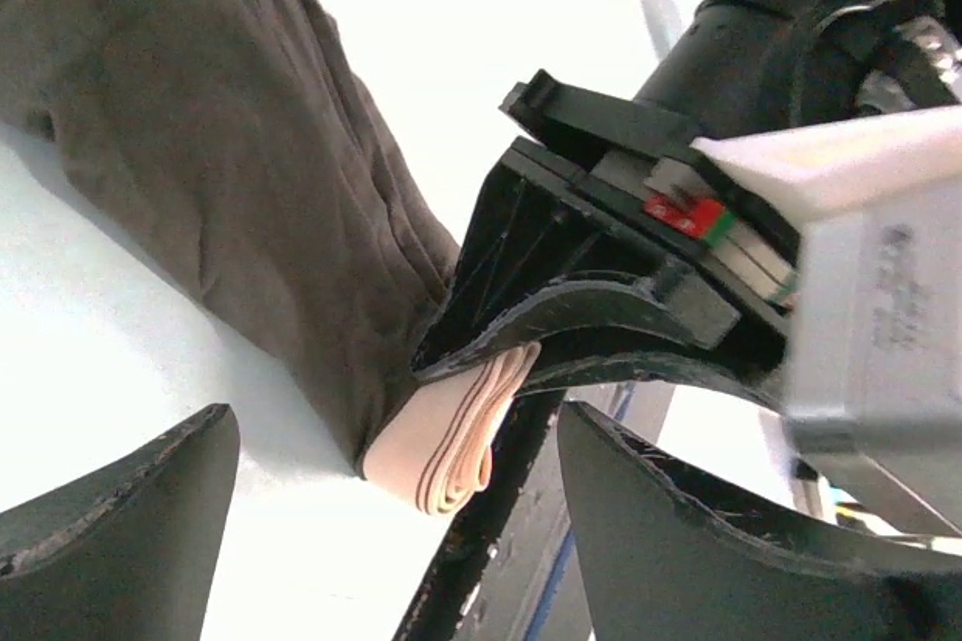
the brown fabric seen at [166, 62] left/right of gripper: left
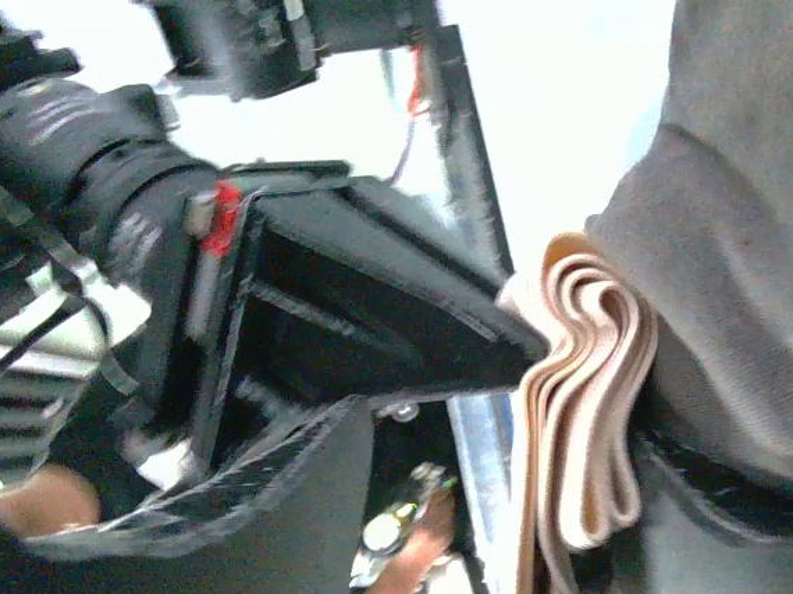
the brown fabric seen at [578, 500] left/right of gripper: right
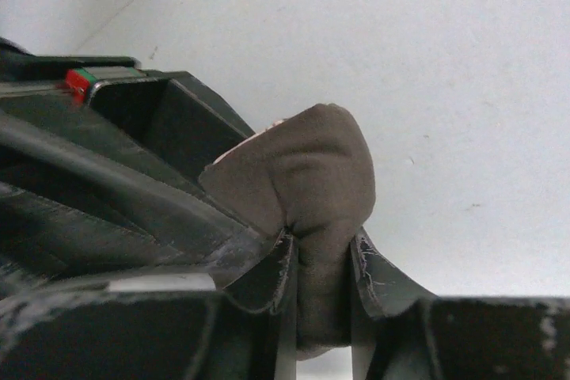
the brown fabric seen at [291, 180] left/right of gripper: left
